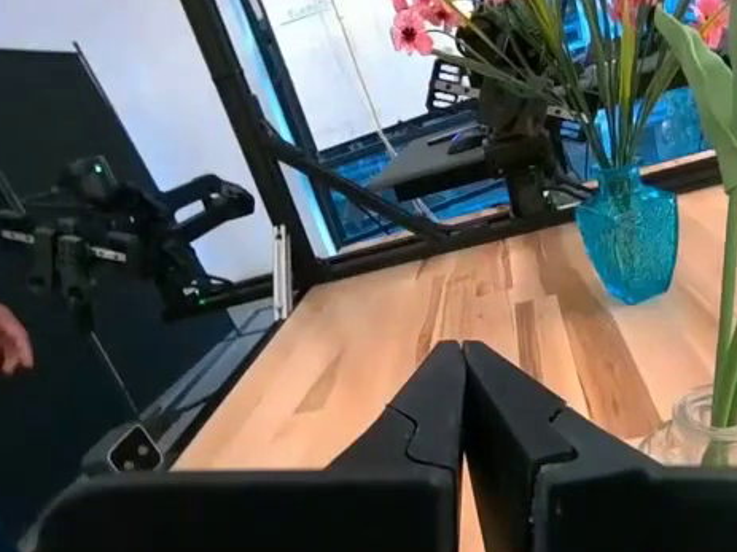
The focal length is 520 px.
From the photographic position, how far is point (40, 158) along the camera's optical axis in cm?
236.9

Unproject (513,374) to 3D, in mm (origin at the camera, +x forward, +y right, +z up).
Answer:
(85, 24, -17)

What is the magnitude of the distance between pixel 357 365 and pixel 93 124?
2.687 m

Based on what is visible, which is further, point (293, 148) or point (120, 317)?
point (120, 317)

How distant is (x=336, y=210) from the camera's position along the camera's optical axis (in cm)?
349.9

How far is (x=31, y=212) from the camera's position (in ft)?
2.403

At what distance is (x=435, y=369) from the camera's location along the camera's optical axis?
3.49 inches

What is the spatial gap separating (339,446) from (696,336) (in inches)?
11.52

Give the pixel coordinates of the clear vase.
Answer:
[734,443]

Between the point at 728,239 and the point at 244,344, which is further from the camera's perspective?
the point at 244,344

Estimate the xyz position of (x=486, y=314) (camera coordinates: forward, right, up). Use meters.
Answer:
(0.536, 0.125, -0.040)

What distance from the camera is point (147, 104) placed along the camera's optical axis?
295.1 cm

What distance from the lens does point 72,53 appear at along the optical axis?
271.1 centimetres

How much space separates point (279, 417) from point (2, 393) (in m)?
1.945

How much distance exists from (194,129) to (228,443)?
2878 mm

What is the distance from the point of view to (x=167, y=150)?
3036 mm

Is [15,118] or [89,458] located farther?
[15,118]

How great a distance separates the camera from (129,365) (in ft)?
8.329
